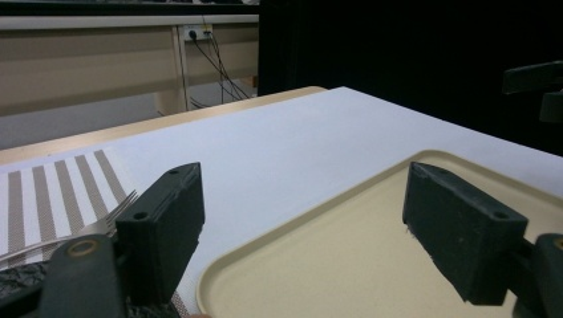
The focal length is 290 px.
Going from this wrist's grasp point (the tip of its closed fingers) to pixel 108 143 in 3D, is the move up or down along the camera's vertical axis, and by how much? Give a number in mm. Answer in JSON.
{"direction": "up", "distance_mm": 31}

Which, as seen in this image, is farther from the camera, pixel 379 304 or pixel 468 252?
pixel 379 304

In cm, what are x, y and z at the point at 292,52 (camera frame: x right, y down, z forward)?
(5.8, -55.5, 148.9)

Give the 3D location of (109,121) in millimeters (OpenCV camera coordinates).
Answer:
(-852, -189, 1420)

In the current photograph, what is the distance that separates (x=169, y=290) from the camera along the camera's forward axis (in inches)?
2.82

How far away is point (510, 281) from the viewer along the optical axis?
66mm

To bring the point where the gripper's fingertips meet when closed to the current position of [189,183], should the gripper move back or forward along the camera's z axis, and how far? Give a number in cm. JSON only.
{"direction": "back", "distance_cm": 3.0}

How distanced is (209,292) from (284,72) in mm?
1508

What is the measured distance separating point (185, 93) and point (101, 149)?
4.553 feet

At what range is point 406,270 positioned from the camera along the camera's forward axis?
0.815ft

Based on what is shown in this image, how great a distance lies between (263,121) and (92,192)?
28.9 cm

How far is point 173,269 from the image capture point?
0.241 feet

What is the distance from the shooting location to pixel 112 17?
1.286 metres

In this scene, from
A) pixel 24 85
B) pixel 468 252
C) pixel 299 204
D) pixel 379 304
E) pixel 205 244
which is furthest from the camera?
pixel 24 85

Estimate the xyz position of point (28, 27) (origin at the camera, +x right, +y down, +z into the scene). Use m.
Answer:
(-0.953, -0.500, 1.080)

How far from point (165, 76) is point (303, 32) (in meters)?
0.779

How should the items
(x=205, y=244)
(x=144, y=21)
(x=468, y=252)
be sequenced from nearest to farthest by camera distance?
1. (x=468, y=252)
2. (x=205, y=244)
3. (x=144, y=21)

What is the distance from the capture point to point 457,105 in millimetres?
956

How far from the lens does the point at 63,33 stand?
3.864ft

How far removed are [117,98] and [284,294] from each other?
1497mm

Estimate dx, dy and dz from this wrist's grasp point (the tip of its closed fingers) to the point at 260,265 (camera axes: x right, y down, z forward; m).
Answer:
(-0.027, 0.084, 0.135)

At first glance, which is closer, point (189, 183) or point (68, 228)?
point (189, 183)

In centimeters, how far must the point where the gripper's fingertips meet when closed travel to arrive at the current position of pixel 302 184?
24.5

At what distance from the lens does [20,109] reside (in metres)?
1.142

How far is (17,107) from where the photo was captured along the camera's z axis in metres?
1.137

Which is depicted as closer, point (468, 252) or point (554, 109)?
point (468, 252)

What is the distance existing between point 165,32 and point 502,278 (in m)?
1.721
